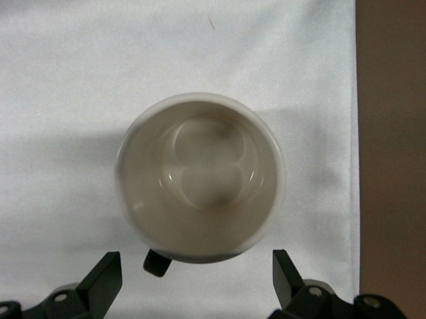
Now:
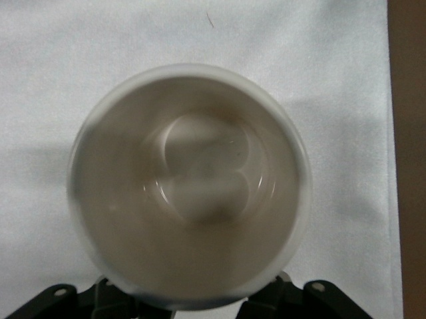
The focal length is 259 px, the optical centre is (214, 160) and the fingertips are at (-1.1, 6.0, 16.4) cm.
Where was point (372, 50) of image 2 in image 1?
[340, 51]
